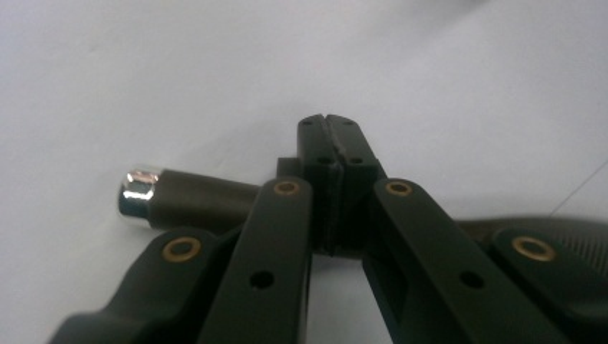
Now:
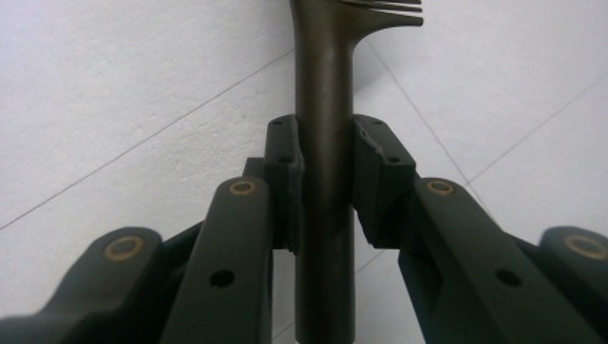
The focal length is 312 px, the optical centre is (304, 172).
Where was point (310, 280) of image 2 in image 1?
moved
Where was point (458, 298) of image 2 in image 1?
on the gripper
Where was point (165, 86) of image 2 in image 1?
out of view
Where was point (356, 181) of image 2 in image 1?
moved
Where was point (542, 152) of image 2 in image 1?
out of view
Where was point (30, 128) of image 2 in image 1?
out of view
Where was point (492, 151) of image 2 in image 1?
out of view
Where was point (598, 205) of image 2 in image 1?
out of view
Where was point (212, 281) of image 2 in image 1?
on the gripper
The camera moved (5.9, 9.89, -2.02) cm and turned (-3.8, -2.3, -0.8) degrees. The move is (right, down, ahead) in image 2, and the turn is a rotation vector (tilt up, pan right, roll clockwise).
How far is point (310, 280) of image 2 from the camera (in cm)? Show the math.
Match in image 1: it moved, so can't triangulate
Estimated depth ≈ 9.7 cm
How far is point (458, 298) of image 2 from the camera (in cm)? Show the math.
Match in image 1: it moves with the camera, so can't triangulate
Estimated depth ≈ 5.7 cm
